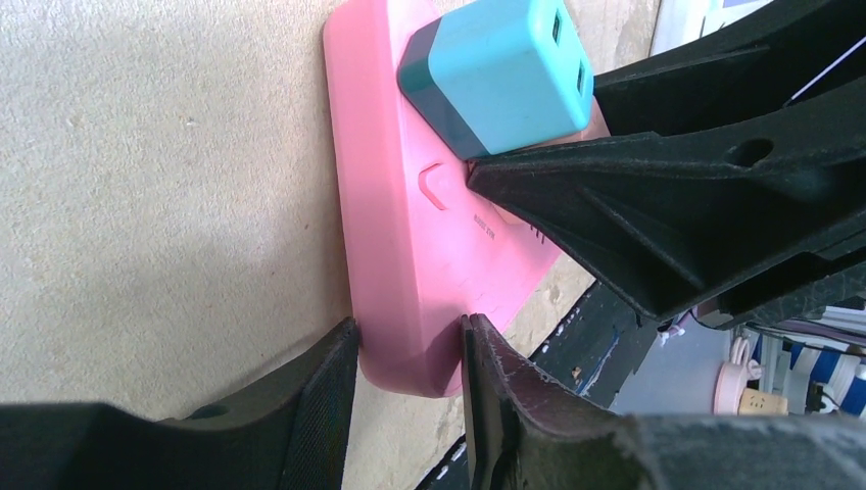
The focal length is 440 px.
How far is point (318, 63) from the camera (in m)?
0.150
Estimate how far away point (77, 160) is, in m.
0.106
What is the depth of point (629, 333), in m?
0.390
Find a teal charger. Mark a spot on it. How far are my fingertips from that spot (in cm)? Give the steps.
Where the fingertips would meet: pixel (416, 321), depth ≈ 14.8 cm
Teal charger: pixel (494, 74), depth ≈ 11.5 cm
Forward = object depth - fingertip depth = 11.5 - 14.8 = -3.3 cm
Right of the fingertips ≈ 2.2 cm
Down from the fingertips ≈ -7.0 cm
Straight-line distance = √(forward² + right² + down²) = √((-3.3)² + 2.2² + (-7.0)²) = 8.0 cm
